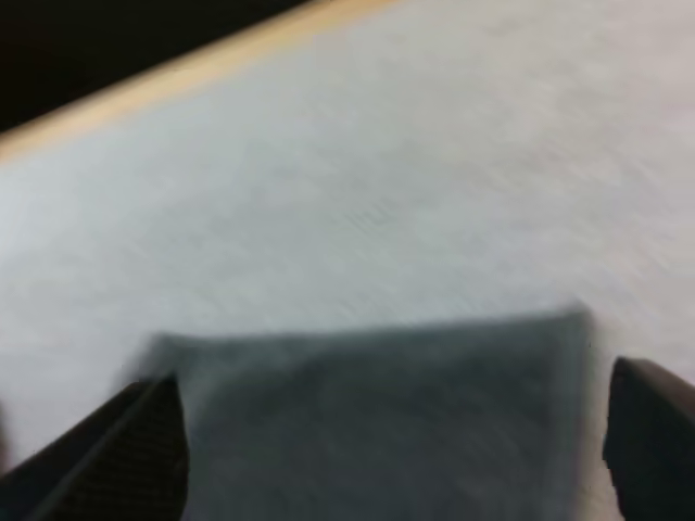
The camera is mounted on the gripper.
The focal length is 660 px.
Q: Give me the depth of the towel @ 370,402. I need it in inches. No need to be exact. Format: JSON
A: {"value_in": 13}
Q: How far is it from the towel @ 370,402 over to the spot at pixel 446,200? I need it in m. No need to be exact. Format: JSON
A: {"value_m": 0.12}
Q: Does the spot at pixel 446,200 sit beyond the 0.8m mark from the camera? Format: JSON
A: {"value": false}
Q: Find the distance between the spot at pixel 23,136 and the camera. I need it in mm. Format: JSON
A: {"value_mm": 682}
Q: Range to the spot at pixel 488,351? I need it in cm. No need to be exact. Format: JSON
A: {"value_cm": 31}
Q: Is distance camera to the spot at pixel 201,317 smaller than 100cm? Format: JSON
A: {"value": true}
